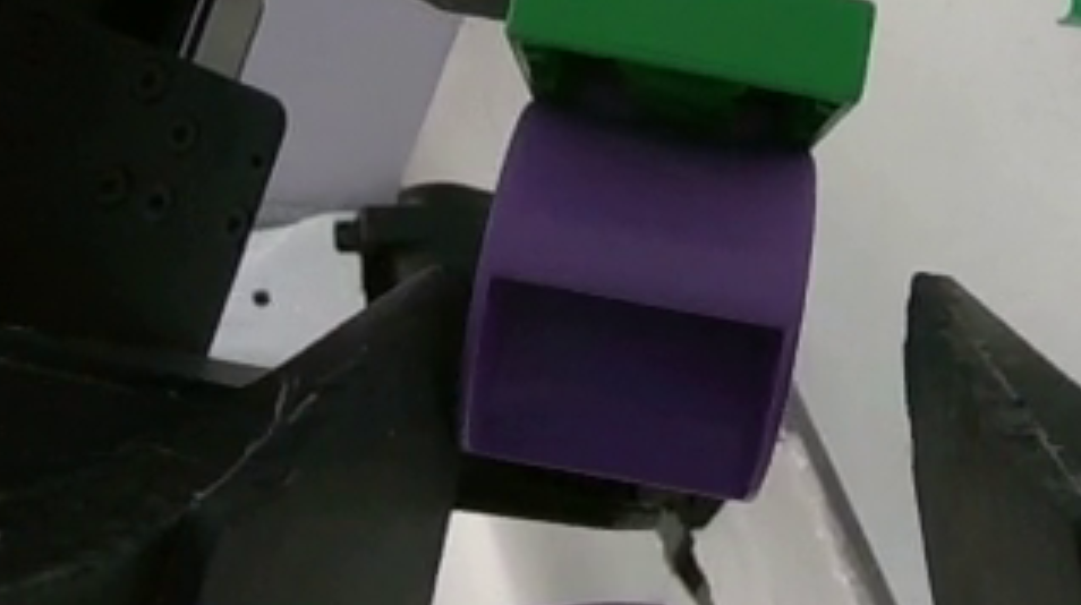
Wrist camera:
To move the green brick at [749, 52] farther from the frame's centre, would a right or left pan of the camera help? -> Left.
If the left half of the photo were blacked out, could you still see the green brick at [749, 52]? -> Yes.
